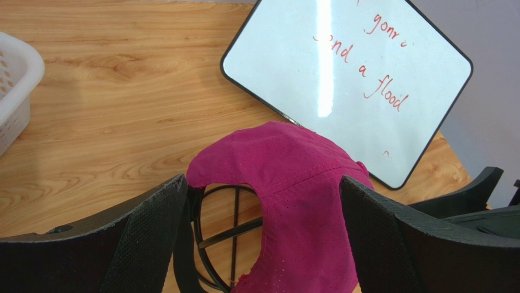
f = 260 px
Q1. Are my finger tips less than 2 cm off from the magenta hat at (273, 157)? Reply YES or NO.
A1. NO

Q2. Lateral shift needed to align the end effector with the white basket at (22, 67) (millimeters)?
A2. 256 left

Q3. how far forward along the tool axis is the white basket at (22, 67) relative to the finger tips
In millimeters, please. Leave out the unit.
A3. 159

